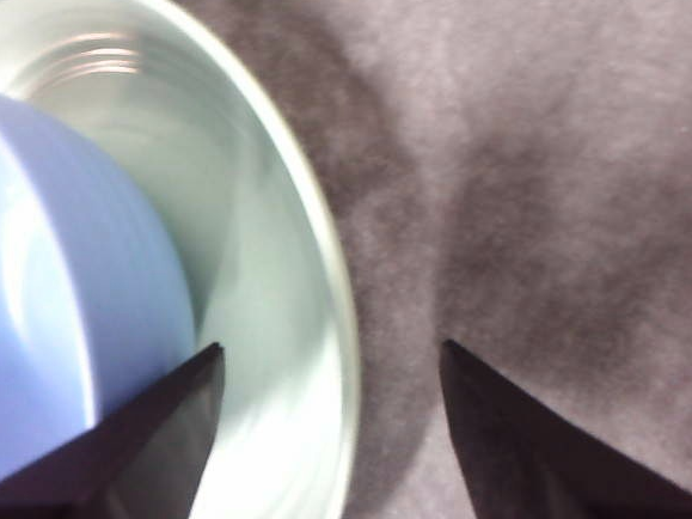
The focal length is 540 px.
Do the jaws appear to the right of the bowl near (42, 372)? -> Yes.
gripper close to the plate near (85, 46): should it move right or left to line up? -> left
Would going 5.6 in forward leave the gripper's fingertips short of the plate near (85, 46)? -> No.
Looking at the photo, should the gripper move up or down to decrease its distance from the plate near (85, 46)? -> up
